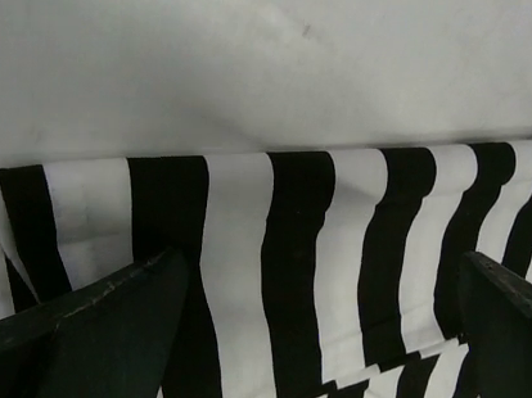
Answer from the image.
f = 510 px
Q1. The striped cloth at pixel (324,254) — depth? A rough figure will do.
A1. around 17 centimetres

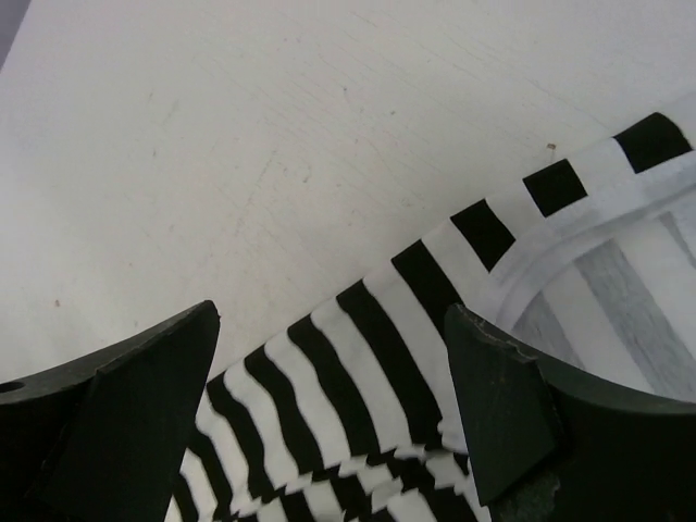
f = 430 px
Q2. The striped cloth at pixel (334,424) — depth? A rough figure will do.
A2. around 26 centimetres

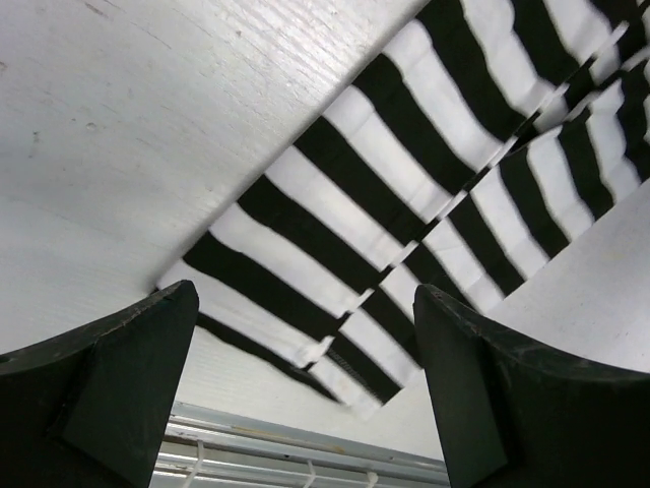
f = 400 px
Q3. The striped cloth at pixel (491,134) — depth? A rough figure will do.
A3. around 22 centimetres

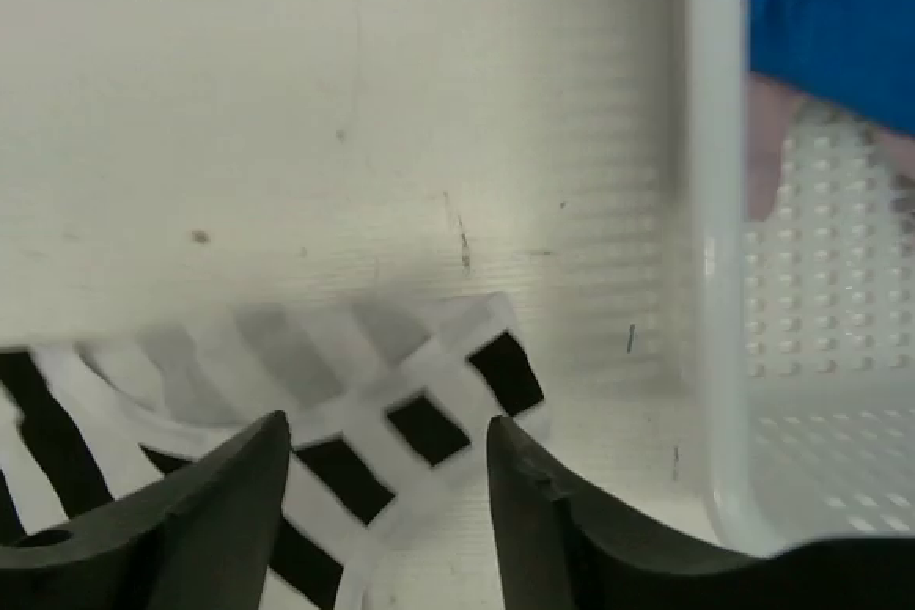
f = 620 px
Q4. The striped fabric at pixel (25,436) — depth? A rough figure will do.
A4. around 28 centimetres

